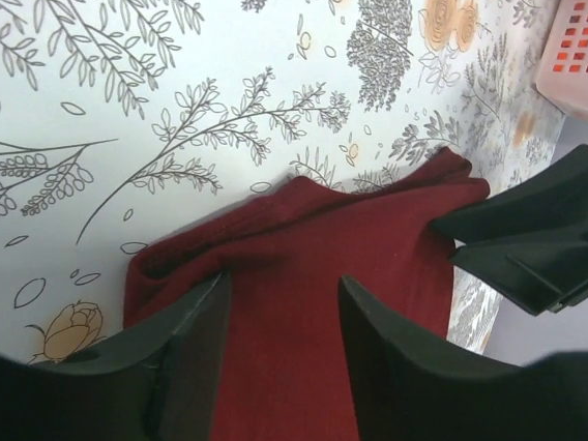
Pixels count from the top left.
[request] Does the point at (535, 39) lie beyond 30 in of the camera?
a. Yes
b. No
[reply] b.
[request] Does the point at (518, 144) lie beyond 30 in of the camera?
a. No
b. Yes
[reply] a.
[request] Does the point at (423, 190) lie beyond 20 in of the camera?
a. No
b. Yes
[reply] a.
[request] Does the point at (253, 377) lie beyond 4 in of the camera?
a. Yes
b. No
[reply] a.
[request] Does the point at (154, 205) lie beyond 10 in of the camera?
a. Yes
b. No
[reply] b.
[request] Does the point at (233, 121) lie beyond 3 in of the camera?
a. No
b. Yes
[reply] b.
